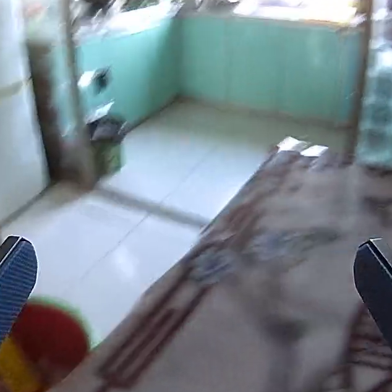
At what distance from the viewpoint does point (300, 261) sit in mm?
516

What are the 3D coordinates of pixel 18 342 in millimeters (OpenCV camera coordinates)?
(-297, 264, 567)

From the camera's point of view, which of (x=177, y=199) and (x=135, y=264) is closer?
(x=135, y=264)

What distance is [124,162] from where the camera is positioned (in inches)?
89.20

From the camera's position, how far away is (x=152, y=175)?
2146mm

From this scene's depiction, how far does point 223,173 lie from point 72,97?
3.053 ft

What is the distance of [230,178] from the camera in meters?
2.11

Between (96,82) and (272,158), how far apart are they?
5.552 feet

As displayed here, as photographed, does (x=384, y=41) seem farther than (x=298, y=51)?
No

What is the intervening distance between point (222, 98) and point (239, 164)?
934mm

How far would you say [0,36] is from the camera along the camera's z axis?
55.18 inches

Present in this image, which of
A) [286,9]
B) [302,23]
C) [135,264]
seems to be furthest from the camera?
[286,9]

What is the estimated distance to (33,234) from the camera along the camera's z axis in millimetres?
1697

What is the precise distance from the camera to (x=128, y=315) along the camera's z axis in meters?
0.45

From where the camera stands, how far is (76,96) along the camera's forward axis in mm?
1728

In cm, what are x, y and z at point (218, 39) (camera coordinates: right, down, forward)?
(17.3, -117.3, 268.3)

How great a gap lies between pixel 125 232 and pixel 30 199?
0.59m
